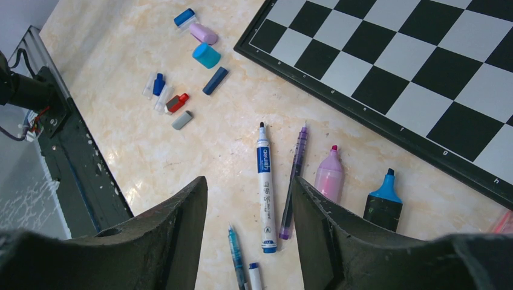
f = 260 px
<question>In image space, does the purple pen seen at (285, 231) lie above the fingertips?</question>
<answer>No.</answer>
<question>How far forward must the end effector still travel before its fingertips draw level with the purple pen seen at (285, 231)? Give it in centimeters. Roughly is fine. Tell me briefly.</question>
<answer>Roughly 2 cm.</answer>
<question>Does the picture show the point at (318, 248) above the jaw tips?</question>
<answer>No.</answer>
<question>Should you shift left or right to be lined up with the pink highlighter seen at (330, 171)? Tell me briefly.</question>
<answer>Easy: right.</answer>
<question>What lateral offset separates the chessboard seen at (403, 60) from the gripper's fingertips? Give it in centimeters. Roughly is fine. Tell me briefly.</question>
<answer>About 13 cm right, I think.</answer>
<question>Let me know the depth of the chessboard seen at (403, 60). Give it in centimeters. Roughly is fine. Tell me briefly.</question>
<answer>About 23 cm from the camera.</answer>
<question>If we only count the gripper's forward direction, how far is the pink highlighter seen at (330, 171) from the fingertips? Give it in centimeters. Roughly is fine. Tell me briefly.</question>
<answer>The pink highlighter seen at (330, 171): 6 cm.</answer>
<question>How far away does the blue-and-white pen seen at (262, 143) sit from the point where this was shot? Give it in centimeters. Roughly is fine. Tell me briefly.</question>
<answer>Roughly 29 cm.</answer>
